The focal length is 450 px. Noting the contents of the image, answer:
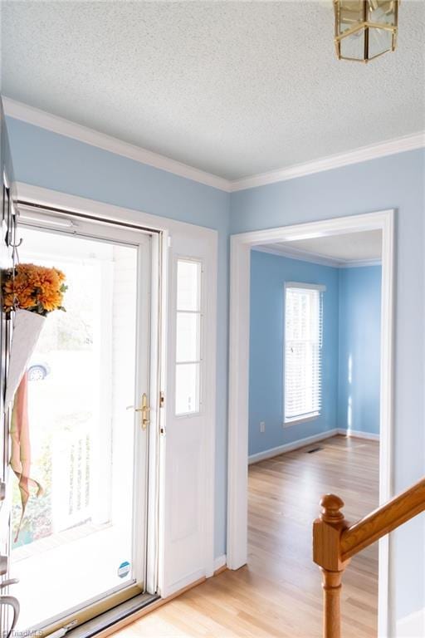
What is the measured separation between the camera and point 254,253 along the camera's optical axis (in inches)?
223

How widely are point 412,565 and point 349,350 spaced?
16.5ft

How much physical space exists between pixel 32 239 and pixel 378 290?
17.6 feet

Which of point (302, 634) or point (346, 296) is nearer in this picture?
point (302, 634)

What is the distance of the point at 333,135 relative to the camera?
236cm

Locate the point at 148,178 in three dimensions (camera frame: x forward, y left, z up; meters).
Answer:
(2.67, 0.38, 0.83)

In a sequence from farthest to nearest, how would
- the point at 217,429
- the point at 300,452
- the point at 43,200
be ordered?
the point at 300,452 > the point at 217,429 > the point at 43,200

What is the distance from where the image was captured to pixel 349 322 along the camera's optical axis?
23.4 ft

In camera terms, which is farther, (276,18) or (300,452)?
(300,452)

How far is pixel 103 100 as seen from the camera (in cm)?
201

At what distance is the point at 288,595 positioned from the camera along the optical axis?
9.10 feet

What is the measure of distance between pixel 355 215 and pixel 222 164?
0.87 metres

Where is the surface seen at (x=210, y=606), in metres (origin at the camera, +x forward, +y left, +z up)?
(2.65, 0.01, -1.69)

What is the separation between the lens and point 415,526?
2238 mm

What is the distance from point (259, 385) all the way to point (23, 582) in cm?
350

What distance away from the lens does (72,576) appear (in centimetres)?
283

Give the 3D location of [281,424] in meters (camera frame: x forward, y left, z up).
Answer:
(6.04, -0.93, -1.42)

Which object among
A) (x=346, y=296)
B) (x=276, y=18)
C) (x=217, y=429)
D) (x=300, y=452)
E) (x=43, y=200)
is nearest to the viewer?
(x=276, y=18)

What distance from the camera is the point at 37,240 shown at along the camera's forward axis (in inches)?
113

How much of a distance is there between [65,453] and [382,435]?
221 centimetres

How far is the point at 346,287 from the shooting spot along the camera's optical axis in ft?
23.6

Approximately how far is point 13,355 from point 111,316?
184 centimetres

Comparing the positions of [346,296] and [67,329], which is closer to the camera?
[67,329]
